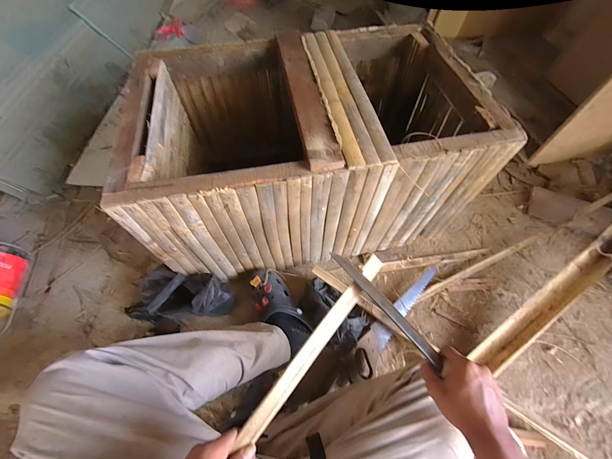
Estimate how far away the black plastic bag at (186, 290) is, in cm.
71.3
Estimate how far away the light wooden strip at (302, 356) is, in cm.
40.5
